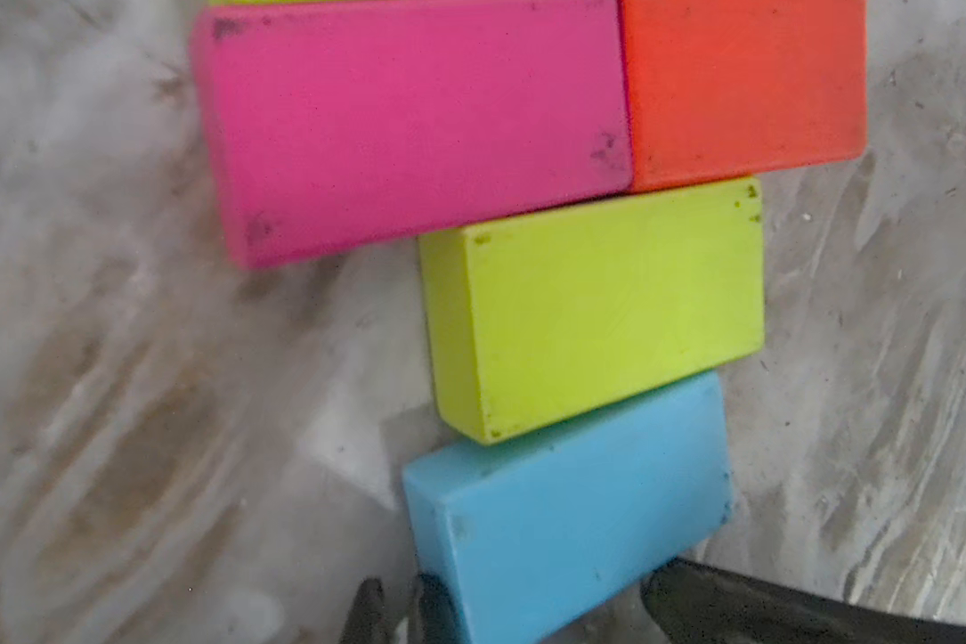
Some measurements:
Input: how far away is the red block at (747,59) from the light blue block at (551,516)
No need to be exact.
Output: ~3 inches
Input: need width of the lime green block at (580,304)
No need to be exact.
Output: ~1 inch
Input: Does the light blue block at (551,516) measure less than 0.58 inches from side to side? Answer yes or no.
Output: no
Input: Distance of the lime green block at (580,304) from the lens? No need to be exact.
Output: ~4 inches
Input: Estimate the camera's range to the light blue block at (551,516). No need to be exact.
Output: ~4 inches
